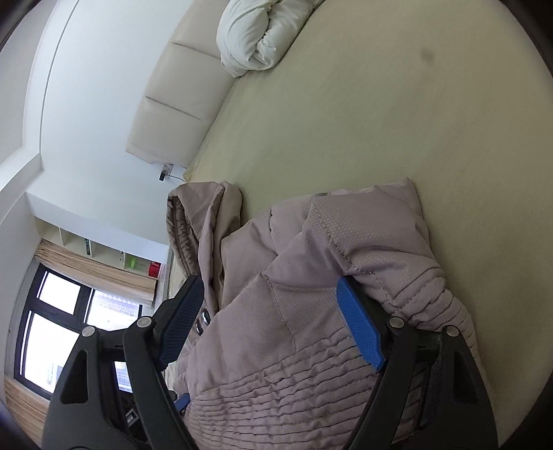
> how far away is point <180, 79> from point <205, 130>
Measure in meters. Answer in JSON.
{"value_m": 0.459}
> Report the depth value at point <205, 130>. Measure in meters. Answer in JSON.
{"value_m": 1.443}
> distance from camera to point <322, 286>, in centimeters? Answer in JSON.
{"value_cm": 11.7}
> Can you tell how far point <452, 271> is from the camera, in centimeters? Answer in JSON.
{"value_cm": 8.1}
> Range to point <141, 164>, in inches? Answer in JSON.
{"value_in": 69.1}
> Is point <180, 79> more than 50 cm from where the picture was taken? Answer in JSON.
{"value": true}
